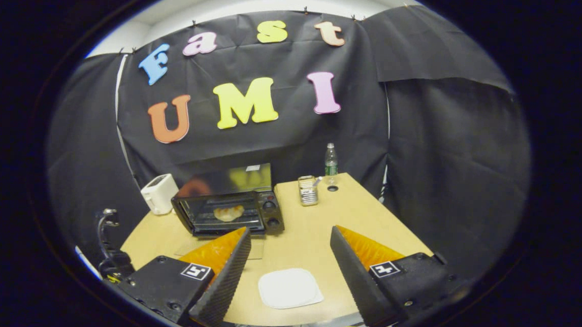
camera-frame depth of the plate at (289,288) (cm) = 27.3
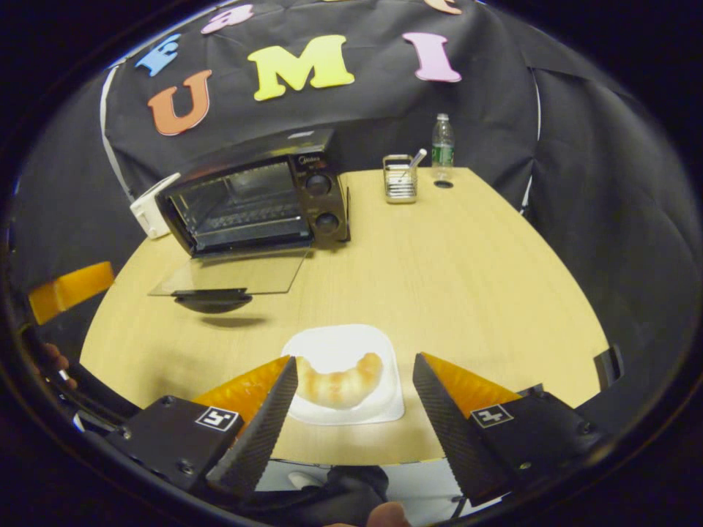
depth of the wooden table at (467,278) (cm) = 31.9
